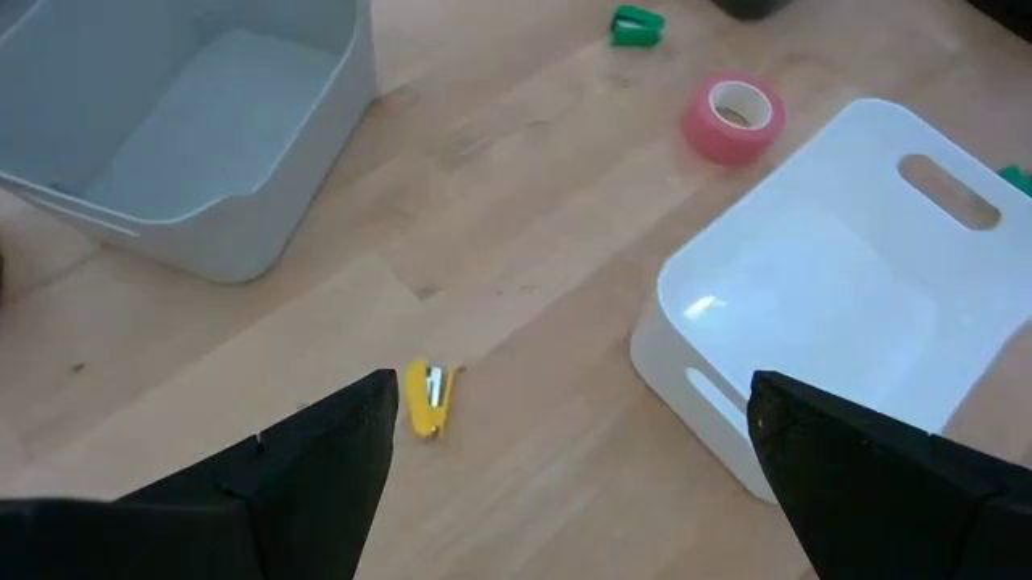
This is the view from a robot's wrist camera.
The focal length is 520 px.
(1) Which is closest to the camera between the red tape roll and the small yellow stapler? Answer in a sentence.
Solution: The nearer to the camera, of the red tape roll and the small yellow stapler, is the small yellow stapler.
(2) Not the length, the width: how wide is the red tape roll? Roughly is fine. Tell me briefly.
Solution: The red tape roll measures 60mm across.
